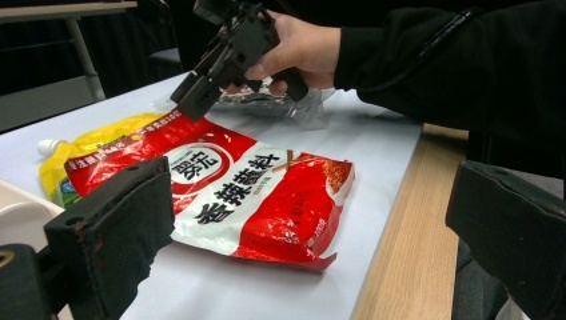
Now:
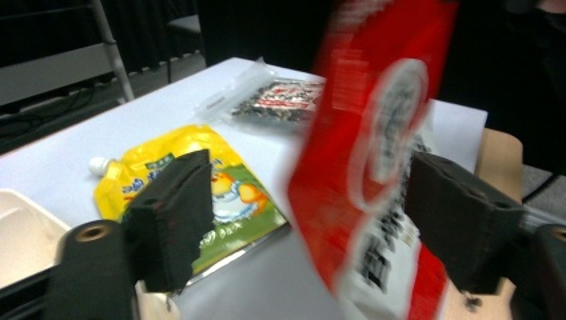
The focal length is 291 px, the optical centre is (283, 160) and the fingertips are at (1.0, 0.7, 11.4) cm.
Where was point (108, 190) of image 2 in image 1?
[54, 165]
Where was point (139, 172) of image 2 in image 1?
[89, 151]
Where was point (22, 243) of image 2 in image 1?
out of view
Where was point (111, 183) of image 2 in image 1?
[58, 160]
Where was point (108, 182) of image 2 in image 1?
[55, 159]
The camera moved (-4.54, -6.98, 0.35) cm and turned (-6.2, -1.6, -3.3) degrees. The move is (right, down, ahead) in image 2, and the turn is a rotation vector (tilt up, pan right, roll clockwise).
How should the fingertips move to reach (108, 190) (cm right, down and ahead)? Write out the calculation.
In image 1: (54, 165)
Lens distortion: small
Without the rotation = (54, 165) rotated by (6.2, 1.6, 3.3) degrees = (66, 121)
Disparity in y = 121 − 190 = -69 px
Pixels from centre = 121 − 160 = -39 px
Depth = (focal length × move down − pixels from centre × move ahead) ÷ disparity = (291 × (-6.98) − (-39) × 0.35) ÷ (-69) = (-2031.18 − (-13.65)) ÷ (-69) = -2017.53 ÷ (-69) = 29.2 cm
Right of the camera = (x − centre x) × depth ÷ focal length = (108 − 283) × 29.2 ÷ 291 = -17.6 cm
Down from the camera = (y − centre y) × depth ÷ focal length = (190 − 160) × 29.2 ÷ 291 = 3.0 cm
From the fingertips = (right, down, depth) − fingertips = (-17.6, 3.0, 29.2) − (1.0, 0.7, 11.4) = (-18.6, 2.3, 17.8) cm
Would the fingertips close on that exact spot? no
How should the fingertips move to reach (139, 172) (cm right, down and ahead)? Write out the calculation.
In image 1: (89, 151)
Lens distortion: small
Without the rotation = (89, 151) rotated by (6.2, 1.6, 3.3) degrees = (100, 109)
Disparity in y = 109 − 172 = -63 px
Pixels from centre = 109 − 160 = -51 px
Depth = (focal length × move down − pixels from centre × move ahead) ÷ disparity = (291 × (-6.98) − (-51) × 0.35) ÷ (-63) = (-2031.18 − (-17.85)) ÷ (-63) = -2013.33 ÷ (-63) = 32.0 cm
Right of the camera = (x − centre x) × depth ÷ focal length = (139 − 283) × 32.0 ÷ 291 = -15.8 cm
Down from the camera = (y − centre y) × depth ÷ focal length = (172 − 160) × 32.0 ÷ 291 = 1.3 cm
From the fingertips = (right, down, depth) − fingertips = (-15.8, 1.3, 32.0) − (1.0, 0.7, 11.4) = (-16.8, 0.6, 20.6) cm
Would the fingertips close on that exact spot? no
